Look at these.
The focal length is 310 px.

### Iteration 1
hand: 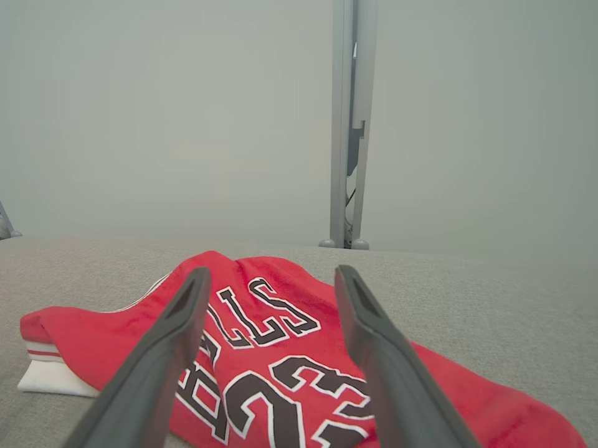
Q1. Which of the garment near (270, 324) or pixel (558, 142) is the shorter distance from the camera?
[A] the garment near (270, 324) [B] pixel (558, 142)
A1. A

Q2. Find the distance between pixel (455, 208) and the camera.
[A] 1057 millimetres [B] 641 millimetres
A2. B

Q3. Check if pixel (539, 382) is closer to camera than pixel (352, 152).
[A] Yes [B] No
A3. A


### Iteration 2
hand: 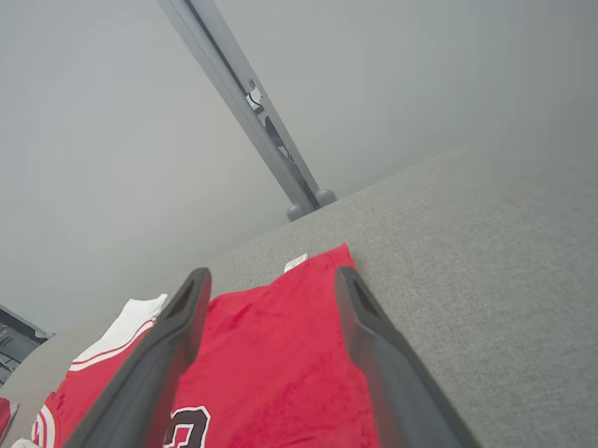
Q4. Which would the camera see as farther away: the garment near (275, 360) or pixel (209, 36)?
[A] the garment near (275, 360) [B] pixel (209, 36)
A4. B

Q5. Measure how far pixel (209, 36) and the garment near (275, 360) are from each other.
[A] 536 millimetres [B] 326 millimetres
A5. A


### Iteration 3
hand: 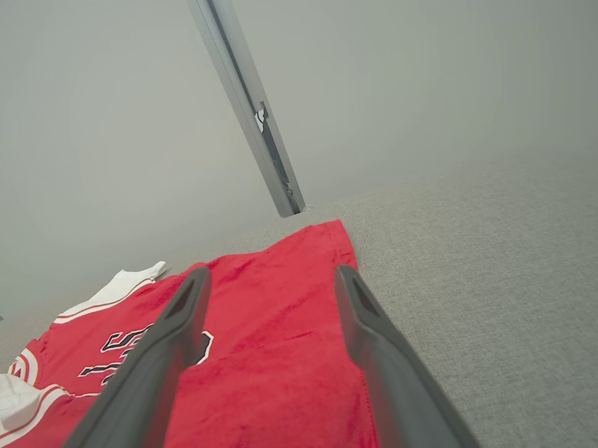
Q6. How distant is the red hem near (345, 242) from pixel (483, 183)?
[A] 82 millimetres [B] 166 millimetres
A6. B

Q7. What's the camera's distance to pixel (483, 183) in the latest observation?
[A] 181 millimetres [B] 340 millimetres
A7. B

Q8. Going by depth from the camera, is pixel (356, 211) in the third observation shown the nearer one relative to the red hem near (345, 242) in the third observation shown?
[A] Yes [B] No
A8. B

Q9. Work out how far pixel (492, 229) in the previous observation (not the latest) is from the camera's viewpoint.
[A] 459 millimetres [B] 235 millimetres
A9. B

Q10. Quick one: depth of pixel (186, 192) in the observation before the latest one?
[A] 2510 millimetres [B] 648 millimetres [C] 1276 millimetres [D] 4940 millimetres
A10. B

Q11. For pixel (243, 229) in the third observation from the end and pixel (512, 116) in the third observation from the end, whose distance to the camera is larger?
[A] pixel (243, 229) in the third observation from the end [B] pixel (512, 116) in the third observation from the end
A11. A

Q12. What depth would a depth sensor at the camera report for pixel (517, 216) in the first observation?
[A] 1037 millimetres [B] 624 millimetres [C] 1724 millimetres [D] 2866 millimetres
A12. B

